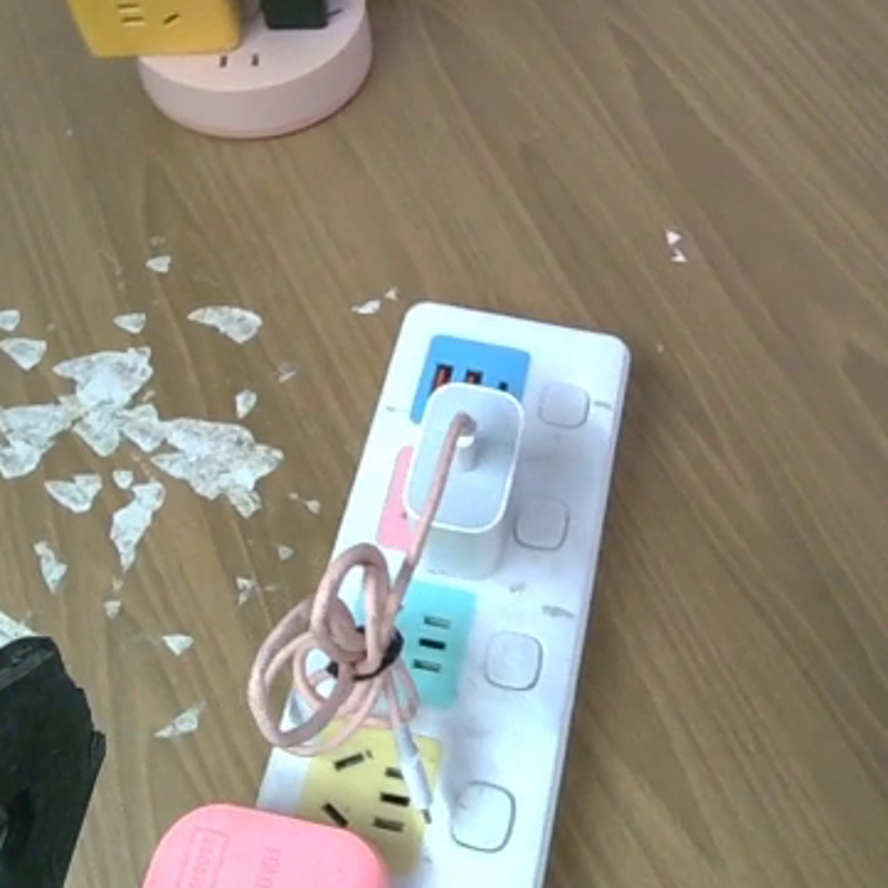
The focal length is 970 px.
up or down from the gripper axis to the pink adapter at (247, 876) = down
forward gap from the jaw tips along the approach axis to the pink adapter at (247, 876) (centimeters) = 7.8
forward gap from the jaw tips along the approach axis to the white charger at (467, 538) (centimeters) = 13.5
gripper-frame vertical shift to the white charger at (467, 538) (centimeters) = 8.3 down
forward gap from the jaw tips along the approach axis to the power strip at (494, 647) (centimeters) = 13.9
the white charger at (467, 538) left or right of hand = left
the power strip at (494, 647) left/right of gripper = left
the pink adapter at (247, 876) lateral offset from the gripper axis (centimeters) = 6.9 to the left
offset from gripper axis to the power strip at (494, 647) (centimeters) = 1.3 to the left; 12.4 down
